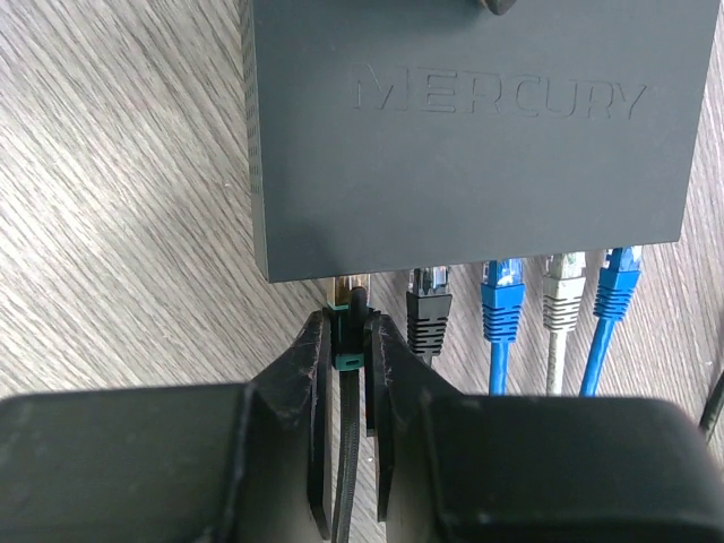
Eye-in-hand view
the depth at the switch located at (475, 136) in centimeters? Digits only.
12.6
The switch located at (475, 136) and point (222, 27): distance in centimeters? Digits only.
7.8
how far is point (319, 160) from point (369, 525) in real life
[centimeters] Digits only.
16.0
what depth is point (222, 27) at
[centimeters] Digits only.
12.3
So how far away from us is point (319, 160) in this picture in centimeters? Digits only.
11.3
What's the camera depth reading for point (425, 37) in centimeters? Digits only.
11.5
